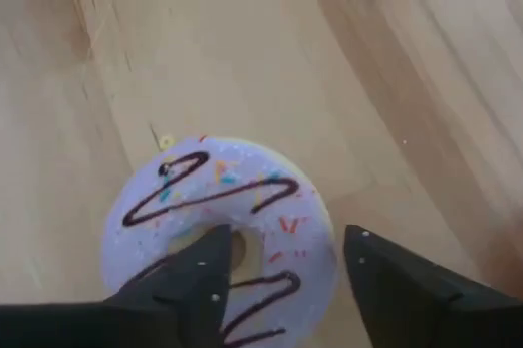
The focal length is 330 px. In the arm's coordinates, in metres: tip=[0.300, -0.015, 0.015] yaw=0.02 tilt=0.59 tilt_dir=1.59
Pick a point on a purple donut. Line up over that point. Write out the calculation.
Purple donut: at (289, 241)
Going straight down, the gripper lands at: (293, 238)
Error right in the picture: about -0.002 m
Error up in the picture: about -0.001 m
Picture right, in the arm's axes = (cos(yaw), sin(yaw)) = (cos(0.02), sin(0.02)) = (1.000, 0.020)
Picture up, in the arm's axes = (-sin(yaw), cos(yaw)) = (-0.020, 1.000)
Move = error right * picture right + error up * picture up = -0.002 * (1.000, 0.020) + (-0.001) * (-0.020, 1.000) = (-0.002, -0.001) m
New position = tip + move = (0.300, -0.015) + (-0.002, -0.001) = (0.298, -0.016) m
Distance to move = sqrt((-0.002)^2 + (-0.001)^2) = 0.002 m
Already lined up (within 0.02 m)? 0.002 < 0.02, so yes
